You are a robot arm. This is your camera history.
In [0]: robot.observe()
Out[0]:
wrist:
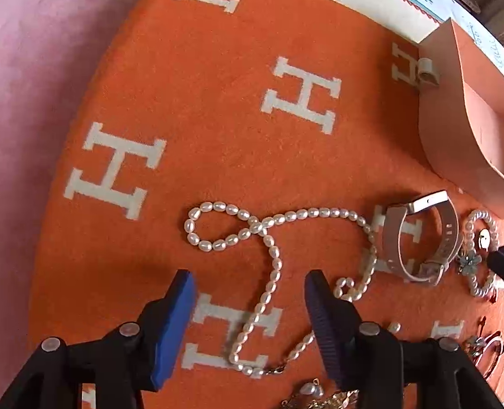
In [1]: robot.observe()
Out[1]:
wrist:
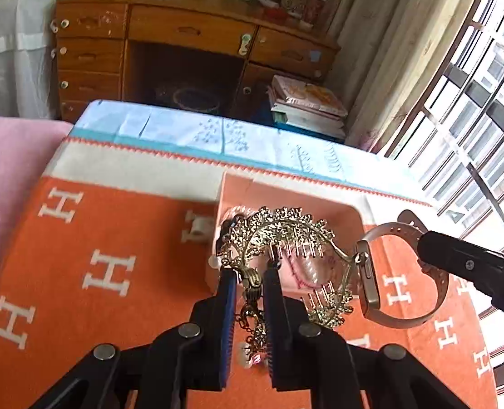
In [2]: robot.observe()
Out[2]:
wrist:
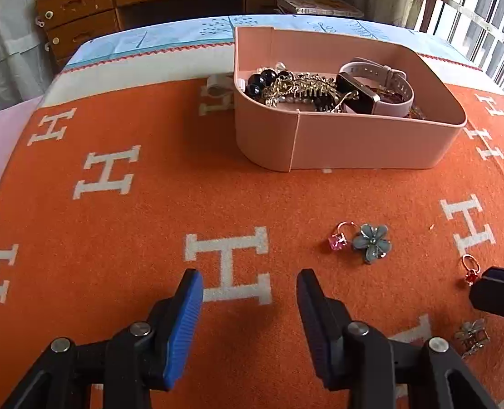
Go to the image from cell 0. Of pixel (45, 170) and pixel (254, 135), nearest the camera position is pixel (254, 135).
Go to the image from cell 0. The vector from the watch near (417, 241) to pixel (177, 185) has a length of 16.1 cm.
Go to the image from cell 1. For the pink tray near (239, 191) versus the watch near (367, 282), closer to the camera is the watch.
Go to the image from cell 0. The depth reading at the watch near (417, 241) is 17.0 cm.
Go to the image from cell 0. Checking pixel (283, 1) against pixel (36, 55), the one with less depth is pixel (283, 1).
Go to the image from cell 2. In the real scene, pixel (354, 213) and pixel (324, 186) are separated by 2.6 cm, point to point.
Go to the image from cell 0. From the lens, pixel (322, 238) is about 15.4 cm away.
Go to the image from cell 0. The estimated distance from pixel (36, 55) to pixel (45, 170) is 16.7 cm.
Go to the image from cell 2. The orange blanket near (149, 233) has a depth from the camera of 15.6 cm.
